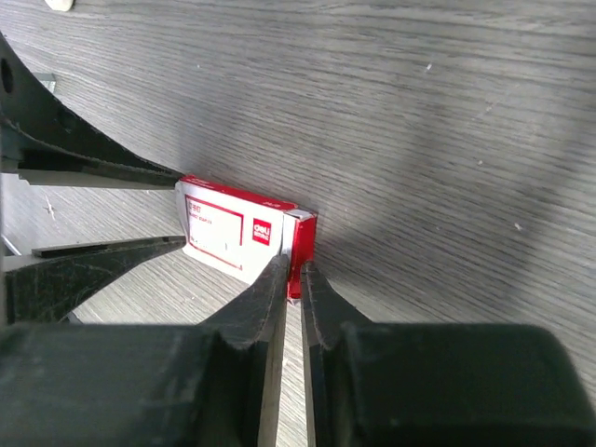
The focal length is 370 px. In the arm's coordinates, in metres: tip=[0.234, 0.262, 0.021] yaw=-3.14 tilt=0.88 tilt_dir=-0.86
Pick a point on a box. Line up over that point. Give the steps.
Box: pixel (237, 228)
Spot straight below the gripper: (292, 267)
Error right in the image ≈ -0.027 m
Error up in the image ≈ 0.012 m
Image right, in the arm's axes = (cos(yaw), sin(yaw)) = (cos(-3.14), sin(-3.14)) = (-1.000, -0.002)
Image up, in the arm's axes = (-sin(yaw), cos(yaw)) = (0.002, -1.000)
Move = error right * image right + error up * image up = -0.027 * (-1.000, -0.002) + 0.012 * (0.002, -1.000) = (0.027, -0.012) m
Goal = tip + move = (0.234, 0.262) + (0.027, -0.012) = (0.261, 0.250) m
Distance to move = sqrt(0.027^2 + (-0.012)^2) = 0.030 m
Lined up already (within 0.02 m)? 0.030 >= 0.02, so no
